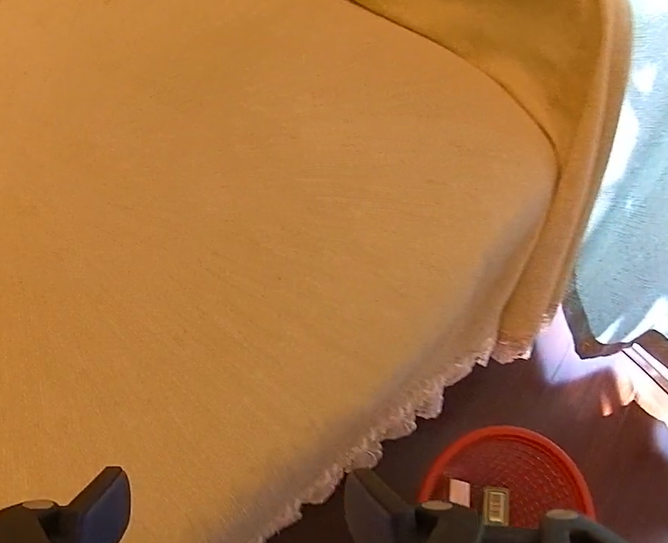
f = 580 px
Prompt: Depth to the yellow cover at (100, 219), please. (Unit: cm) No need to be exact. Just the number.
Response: 32

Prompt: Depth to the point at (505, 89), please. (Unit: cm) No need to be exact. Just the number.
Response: 51

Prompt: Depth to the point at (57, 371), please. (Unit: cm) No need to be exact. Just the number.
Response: 26

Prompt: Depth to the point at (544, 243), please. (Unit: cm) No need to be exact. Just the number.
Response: 53

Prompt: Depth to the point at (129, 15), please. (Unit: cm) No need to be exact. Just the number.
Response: 45

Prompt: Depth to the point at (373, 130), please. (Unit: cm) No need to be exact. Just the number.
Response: 42

